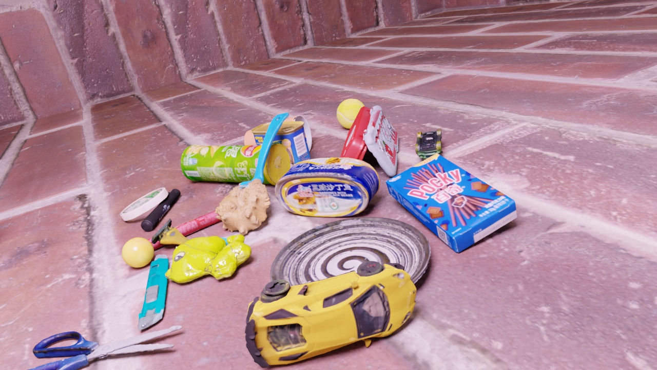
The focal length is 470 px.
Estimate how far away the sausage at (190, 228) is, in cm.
70.3
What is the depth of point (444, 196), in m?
0.570
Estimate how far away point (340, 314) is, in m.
0.389
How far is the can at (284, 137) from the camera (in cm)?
87.1
